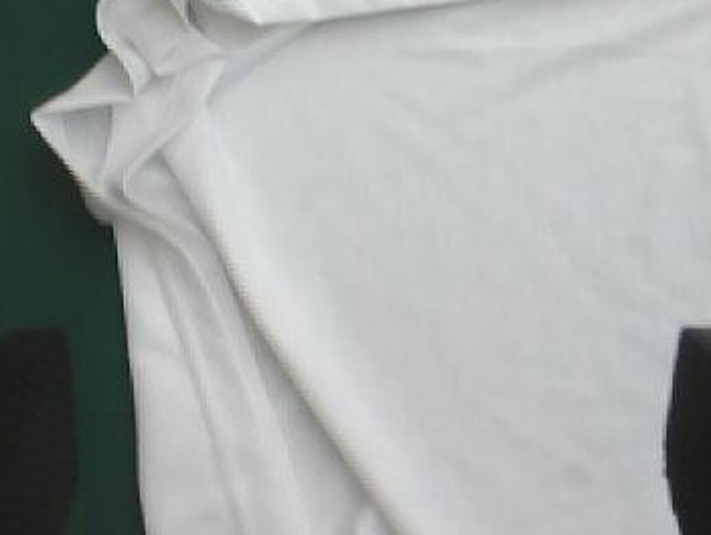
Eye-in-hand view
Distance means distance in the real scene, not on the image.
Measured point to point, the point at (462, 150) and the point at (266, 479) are seven inches apart.
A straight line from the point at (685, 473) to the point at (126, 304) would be fourteen inches long.
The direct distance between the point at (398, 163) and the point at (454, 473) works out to six inches.
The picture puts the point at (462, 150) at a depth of nineteen inches.
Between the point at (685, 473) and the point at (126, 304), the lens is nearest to the point at (685, 473).
